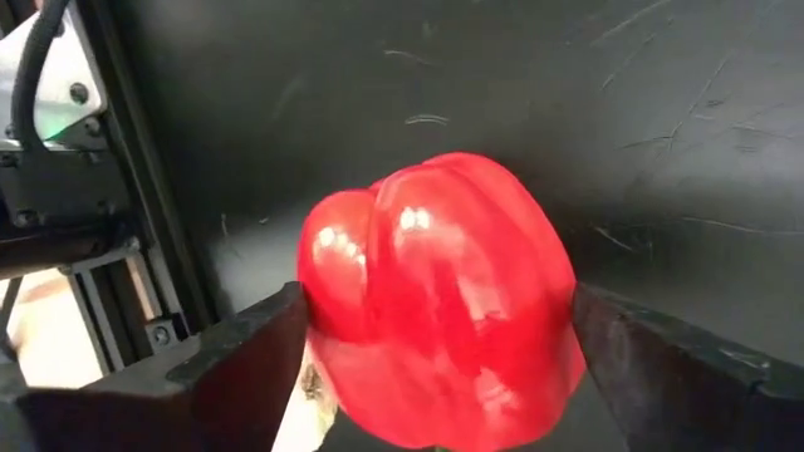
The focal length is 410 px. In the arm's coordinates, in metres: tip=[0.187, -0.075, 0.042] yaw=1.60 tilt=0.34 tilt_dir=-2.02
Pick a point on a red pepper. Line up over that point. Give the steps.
Red pepper: pixel (436, 276)
Where the gripper would land: (443, 300)
Error right in the image ≈ 0.001 m
Error up in the image ≈ 0.012 m
Image right, in the arm's axes = (cos(yaw), sin(yaw)) = (cos(1.60), sin(1.60)) = (-0.029, 1.000)
Image up, in the arm's axes = (-sin(yaw), cos(yaw)) = (-1.000, -0.029)
Move = error right × image right + error up × image up = 0.001 × (-0.029, 1.000) + 0.012 × (-1.000, -0.029) = (-0.012, 0.001) m
New position = tip + move = (0.187, -0.075) + (-0.012, 0.001) = (0.175, -0.074) m
Distance to move = √((-0.012)² + 0.001²) = 0.012 m
Lined up before the move (within 0.02 m)? 0.012 < 0.02, so yes
